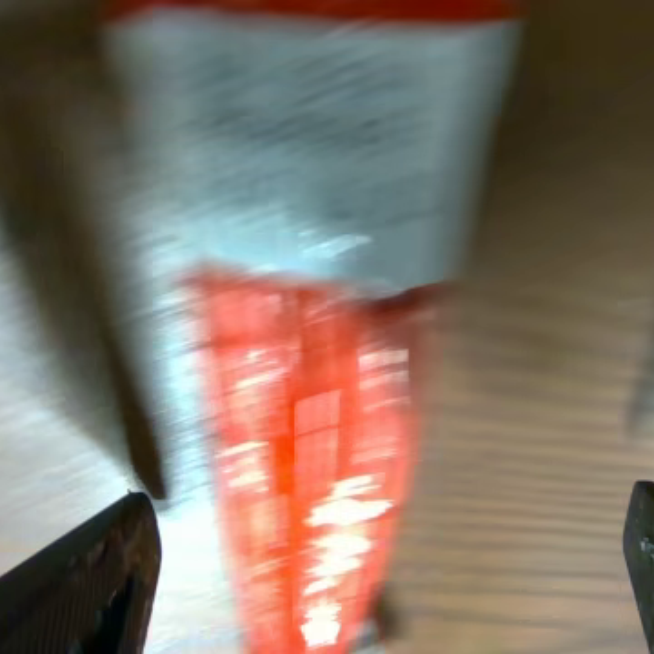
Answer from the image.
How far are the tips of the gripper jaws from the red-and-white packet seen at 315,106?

Measured from the fingertips, the red-and-white packet seen at 315,106 is 6.7 cm away.

